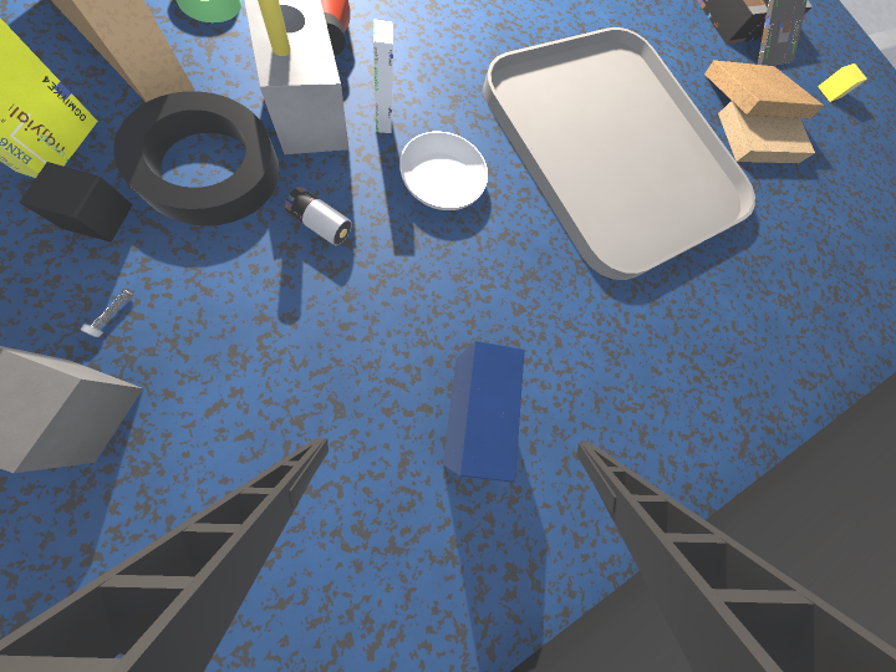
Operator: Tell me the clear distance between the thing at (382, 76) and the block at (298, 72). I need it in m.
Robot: 0.030
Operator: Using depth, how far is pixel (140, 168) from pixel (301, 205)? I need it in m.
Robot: 0.124
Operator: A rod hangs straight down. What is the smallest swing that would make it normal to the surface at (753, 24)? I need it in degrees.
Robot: 90
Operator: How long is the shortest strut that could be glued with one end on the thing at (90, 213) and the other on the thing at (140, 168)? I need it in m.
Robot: 0.010
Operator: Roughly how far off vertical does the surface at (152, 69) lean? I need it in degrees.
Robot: 0
